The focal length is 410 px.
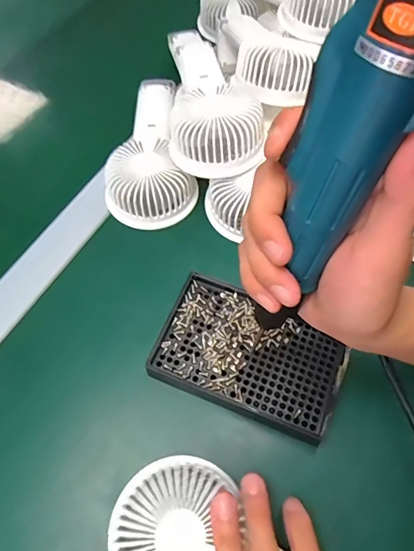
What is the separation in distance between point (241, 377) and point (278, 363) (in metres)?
0.030

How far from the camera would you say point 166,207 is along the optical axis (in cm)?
38.2

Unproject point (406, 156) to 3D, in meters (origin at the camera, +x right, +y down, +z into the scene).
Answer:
(0.079, -0.047, 0.164)

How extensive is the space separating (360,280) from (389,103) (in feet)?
0.263

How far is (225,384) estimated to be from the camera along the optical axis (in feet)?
1.003

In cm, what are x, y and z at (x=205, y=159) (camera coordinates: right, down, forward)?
(-0.1, -9.9, 35.2)

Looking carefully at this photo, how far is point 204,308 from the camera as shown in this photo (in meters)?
0.335

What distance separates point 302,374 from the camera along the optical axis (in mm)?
310

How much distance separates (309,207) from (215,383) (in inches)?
6.57

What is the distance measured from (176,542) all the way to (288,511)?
74 mm

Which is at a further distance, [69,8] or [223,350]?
[69,8]

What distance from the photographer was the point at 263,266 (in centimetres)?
21.2

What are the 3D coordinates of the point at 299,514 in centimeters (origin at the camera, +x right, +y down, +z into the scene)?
(5.7, 14.8, 25.5)

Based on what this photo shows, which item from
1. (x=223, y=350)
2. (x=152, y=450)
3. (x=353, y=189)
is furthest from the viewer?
(x=152, y=450)

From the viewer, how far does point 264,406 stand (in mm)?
299

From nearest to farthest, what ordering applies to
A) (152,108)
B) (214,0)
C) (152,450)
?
1. (152,108)
2. (214,0)
3. (152,450)

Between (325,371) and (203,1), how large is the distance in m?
0.476

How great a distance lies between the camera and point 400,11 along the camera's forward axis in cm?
12.7

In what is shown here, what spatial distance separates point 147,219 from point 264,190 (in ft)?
0.656

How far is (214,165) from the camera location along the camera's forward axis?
352mm

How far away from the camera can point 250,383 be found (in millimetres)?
307

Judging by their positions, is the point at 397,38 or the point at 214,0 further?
the point at 214,0

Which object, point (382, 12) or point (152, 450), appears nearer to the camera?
point (382, 12)
